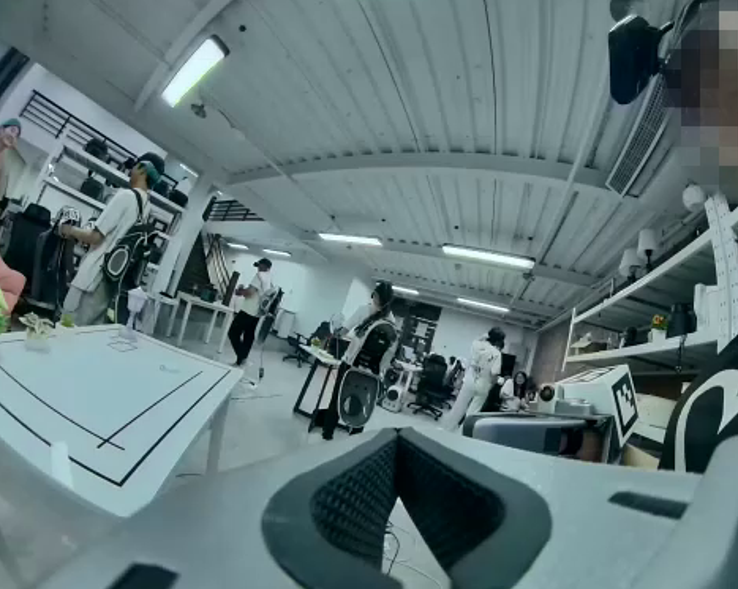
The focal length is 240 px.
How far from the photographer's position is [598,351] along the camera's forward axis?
157.7 centimetres

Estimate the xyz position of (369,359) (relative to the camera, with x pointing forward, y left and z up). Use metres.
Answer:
(1.887, 0.004, -0.525)

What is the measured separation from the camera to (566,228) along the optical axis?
2.27 m

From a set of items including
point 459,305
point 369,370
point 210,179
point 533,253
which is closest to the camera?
point 369,370

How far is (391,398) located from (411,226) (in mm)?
2967

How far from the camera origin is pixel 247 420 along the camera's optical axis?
6.660 feet

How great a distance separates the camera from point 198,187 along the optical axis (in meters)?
3.34

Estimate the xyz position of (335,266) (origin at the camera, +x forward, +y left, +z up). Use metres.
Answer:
(5.317, 0.741, 0.637)

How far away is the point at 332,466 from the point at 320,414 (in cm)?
266.8

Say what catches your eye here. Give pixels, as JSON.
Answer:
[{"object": "table", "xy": [89, 400]}]

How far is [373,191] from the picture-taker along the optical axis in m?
3.10

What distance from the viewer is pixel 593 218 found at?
1.91 meters

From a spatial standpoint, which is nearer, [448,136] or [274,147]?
[448,136]

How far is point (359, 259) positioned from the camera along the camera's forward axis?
17.155 feet

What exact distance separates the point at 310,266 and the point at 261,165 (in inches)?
102.52

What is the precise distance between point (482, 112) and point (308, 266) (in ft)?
15.22

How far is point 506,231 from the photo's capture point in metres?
2.87

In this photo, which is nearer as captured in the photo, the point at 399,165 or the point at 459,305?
the point at 399,165
